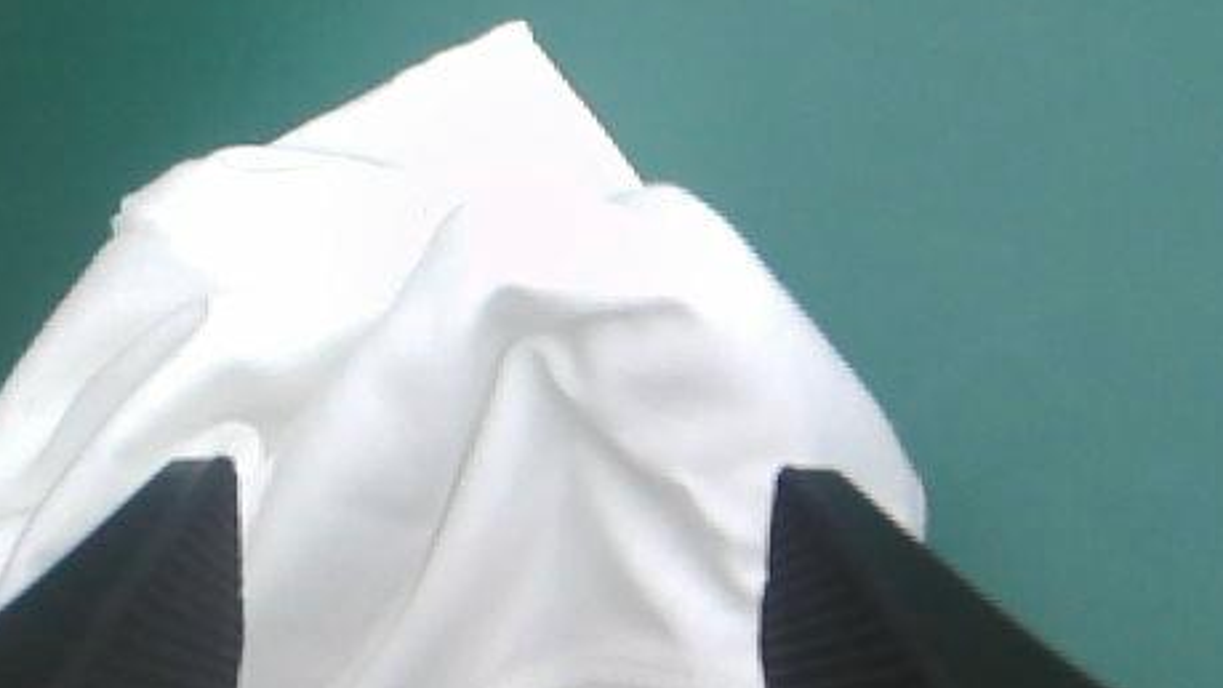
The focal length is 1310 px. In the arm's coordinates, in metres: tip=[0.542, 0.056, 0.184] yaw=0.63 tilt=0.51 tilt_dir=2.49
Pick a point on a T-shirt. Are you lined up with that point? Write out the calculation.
T-shirt: at (467, 350)
Going straight down, the gripper lands at: (560, 500)
Gap right in the image: about -0.010 m
Gap up in the image: about 0.020 m
Image right, in the arm's axes = (cos(yaw), sin(yaw)) = (cos(0.63), sin(0.63)) = (0.808, 0.589)
Image up, in the arm's axes = (-sin(yaw), cos(yaw)) = (-0.589, 0.808)
Move = gap right * image right + gap up * image up = -0.010 * (0.808, 0.589) + 0.020 * (-0.589, 0.808) = (-0.020, 0.010) m
Target = tip + move = (0.542, 0.056) + (-0.020, 0.010) = (0.522, 0.066) m
Distance to move = sqrt((-0.020)^2 + 0.010^2) = 0.022 m
Lined up (within 0.02 m)? 0.022 >= 0.02, so no
